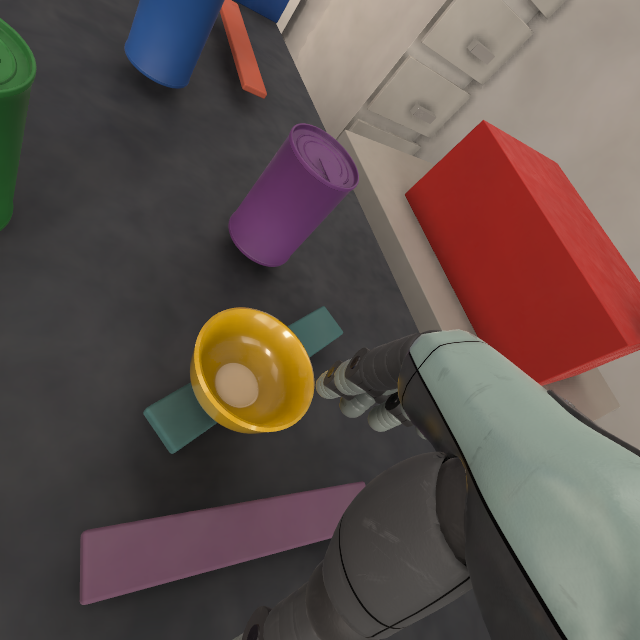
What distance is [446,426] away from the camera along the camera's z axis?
0.334 feet

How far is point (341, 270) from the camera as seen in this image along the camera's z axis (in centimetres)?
46.3

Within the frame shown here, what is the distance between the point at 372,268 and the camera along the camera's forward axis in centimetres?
50.2

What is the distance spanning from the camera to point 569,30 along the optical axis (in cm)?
169.5

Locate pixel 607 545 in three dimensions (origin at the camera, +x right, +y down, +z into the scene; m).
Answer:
(0.042, 0.033, 0.062)

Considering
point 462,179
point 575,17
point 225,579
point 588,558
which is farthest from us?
point 575,17

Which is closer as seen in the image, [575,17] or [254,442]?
[254,442]

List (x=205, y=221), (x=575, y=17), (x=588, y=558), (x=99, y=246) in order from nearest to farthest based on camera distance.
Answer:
(x=588, y=558), (x=99, y=246), (x=205, y=221), (x=575, y=17)

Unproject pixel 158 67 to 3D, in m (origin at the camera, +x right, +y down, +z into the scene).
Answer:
(-0.146, -0.229, 0.390)

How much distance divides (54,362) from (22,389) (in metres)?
0.022

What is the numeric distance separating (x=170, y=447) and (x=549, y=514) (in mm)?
213

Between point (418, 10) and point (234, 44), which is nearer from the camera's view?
point (234, 44)

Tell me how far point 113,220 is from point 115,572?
23.6cm

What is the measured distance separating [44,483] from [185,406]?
78 millimetres

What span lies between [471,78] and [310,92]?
77.1 cm

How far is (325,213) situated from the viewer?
0.329 meters

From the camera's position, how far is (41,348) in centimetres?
25.1

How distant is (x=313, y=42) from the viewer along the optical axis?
214.6cm

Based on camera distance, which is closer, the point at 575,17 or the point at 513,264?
the point at 513,264

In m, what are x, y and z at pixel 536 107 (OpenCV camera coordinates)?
(0.902, -0.885, 1.793)

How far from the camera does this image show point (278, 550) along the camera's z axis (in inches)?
9.70

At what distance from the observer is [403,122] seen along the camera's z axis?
2.010 m

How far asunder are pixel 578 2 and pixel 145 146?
2041mm
